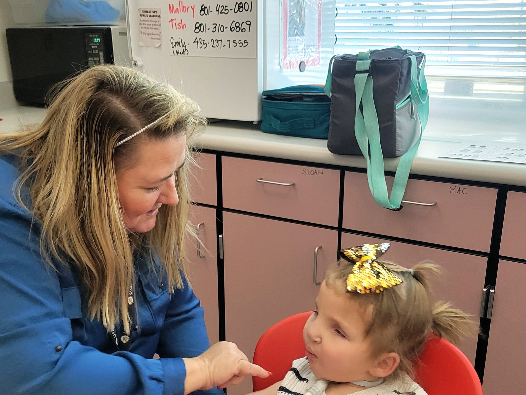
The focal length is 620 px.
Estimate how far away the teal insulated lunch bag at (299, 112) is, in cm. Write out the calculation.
Opposite edges: (262, 111), (330, 111)
True size ~ 21.4 cm
Size in pixels = 330 - 262 = 68 px
Depth = focal length * true size / size in pixels = 620 * 21.4 / 68 = 195.1 cm
